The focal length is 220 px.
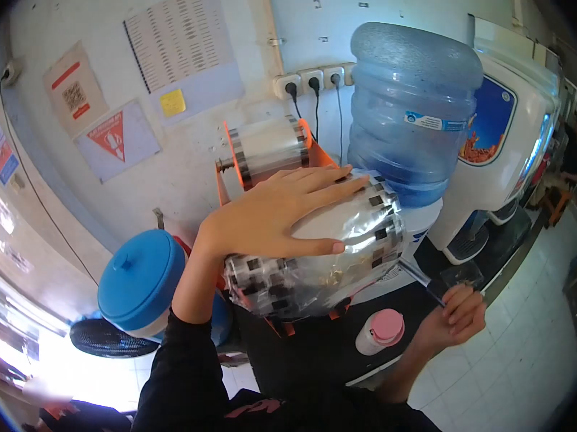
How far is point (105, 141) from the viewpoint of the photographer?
541mm

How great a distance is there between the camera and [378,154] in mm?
376

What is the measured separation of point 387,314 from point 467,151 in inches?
18.17

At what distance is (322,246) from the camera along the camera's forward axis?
0.637 feet

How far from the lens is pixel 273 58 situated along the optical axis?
1.895 ft

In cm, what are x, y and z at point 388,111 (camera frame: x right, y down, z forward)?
(17.5, -18.0, 32.5)

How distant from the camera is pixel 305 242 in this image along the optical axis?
0.626ft

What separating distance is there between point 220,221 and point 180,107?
60.7 cm

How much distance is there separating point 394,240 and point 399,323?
30.0 centimetres

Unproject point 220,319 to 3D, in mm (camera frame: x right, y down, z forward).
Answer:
(-277, 427, 803)

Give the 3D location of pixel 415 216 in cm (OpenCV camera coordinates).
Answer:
(32.3, 0.2, 49.6)

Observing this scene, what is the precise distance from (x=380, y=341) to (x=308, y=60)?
0.86 metres

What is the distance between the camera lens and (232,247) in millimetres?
194

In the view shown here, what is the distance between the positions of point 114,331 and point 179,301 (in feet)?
3.42

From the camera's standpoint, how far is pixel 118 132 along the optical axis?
21.40 inches

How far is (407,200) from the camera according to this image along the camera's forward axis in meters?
0.40

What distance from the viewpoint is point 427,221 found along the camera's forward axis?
0.50 meters
